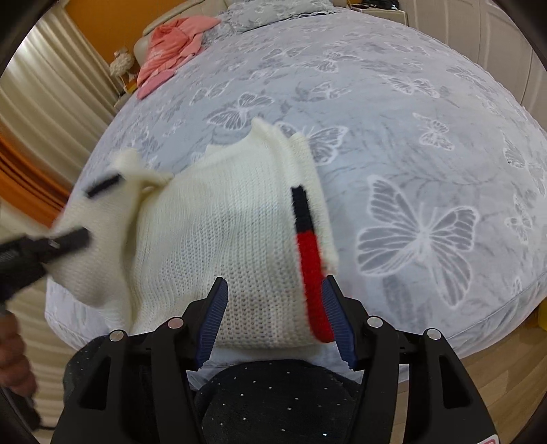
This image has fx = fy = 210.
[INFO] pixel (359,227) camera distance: 20.3cm
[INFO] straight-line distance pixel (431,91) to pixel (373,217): 32.5cm
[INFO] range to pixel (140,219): 25.2cm
